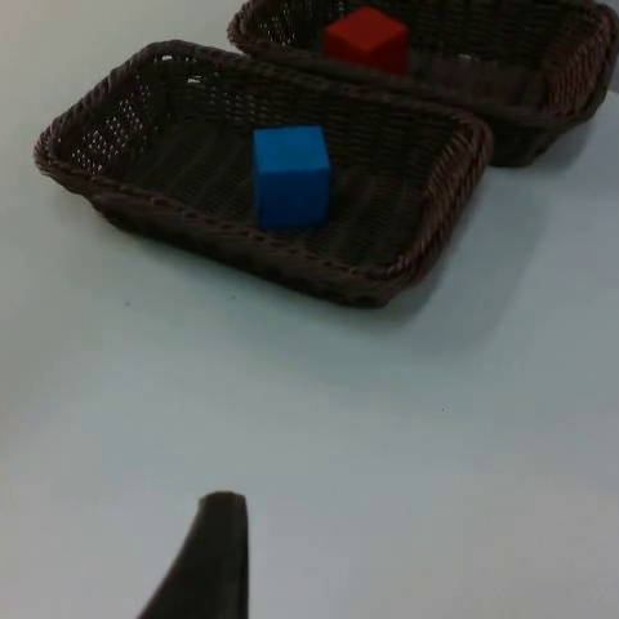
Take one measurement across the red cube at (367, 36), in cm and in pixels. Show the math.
Actual size ≈ 6.7 cm
Opposite edges: (327, 27), (407, 46)
Apparent size = √((407 - 327)² + (46 - 27)²) = 82 px
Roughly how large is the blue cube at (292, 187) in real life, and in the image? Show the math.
Actual size ≈ 7.0 cm
Opposite edges: (292, 127), (292, 226)
Apparent size = 226 - 127 = 99 px
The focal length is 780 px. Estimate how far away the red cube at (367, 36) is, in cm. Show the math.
Depth = focal length × actual size / apparent size = 780 × 6.7 / 82 = 63.7 cm
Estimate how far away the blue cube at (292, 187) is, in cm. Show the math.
Depth = focal length × actual size / apparent size = 780 × 7.0 / 99 = 55.2 cm
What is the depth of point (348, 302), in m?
0.518
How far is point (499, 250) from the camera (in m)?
0.566
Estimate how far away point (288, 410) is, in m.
0.477
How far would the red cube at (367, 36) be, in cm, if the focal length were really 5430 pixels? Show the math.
Depth = focal length × actual size / apparent size = 5430 × 6.7 / 82 = 443.7 cm
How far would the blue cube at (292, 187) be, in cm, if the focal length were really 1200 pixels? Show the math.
Depth = focal length × actual size / apparent size = 1200 × 7.0 / 99 = 84.8 cm
